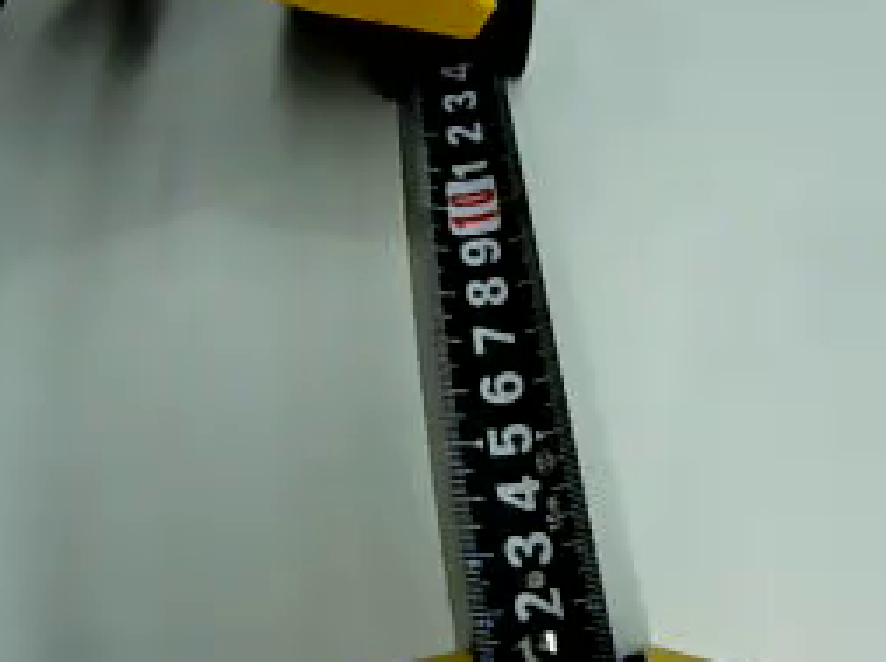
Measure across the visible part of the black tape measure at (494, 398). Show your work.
Physical span ≈ 2.3 cm
Opposite edges: (429, 410), (561, 387)
Span in the image = √((561 − 429)² + (410 − 387)²) = 134 px
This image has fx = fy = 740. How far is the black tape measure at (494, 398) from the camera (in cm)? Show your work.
Distance = focal length × physical span / span in the image = 740 × 2.3 / 134 = 12.7 cm
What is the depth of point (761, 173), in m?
0.17
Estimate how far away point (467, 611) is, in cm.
11.2
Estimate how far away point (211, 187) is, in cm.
16.9
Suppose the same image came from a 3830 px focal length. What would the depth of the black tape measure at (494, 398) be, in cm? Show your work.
Distance = focal length × physical span / span in the image = 3830 × 2.3 / 134 = 65.7 cm
